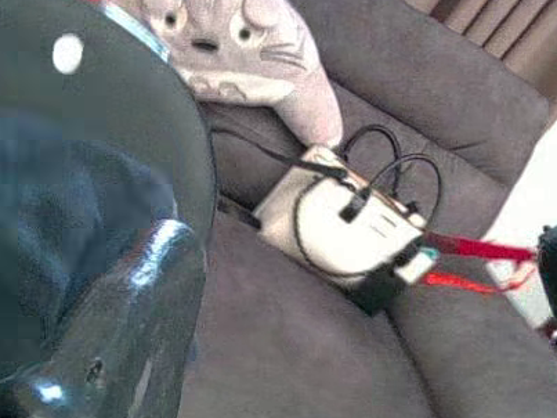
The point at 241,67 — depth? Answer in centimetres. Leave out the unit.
92.2
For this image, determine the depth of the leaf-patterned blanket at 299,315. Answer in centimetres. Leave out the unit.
Not found
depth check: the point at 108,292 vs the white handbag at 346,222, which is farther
white handbag at 346,222
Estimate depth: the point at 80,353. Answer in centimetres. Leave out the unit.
6.1
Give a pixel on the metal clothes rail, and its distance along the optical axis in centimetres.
Not visible
